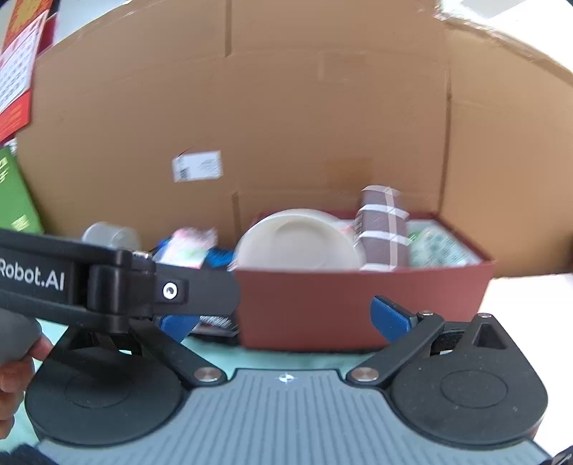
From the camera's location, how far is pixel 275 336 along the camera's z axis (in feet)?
0.818

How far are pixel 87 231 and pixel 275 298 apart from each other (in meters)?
0.352

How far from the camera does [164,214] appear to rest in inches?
15.88

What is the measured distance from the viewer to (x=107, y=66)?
1.012ft

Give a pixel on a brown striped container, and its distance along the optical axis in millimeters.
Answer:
(383, 229), 264 millimeters

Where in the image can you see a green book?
(14, 200)

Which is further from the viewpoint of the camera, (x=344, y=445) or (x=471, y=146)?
(x=471, y=146)

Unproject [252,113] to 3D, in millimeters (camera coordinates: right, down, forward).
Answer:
(-50, -172, 341)

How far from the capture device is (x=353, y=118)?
1.115 feet

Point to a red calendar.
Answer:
[18,72]

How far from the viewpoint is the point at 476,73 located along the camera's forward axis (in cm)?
29.1

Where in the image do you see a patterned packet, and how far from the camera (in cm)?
(441, 250), 28.0 cm

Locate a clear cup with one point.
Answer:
[111,234]

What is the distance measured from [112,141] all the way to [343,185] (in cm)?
38.8

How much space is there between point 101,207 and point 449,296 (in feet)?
1.807

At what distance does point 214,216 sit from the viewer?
0.401 metres

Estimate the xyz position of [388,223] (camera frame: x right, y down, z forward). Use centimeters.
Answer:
(10.6, -1.6, 26.9)

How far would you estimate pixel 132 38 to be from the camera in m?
0.292

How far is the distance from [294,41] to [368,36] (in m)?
0.107

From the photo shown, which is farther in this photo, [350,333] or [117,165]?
[117,165]

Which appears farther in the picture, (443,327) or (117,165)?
(117,165)

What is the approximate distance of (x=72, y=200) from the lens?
1.326 ft
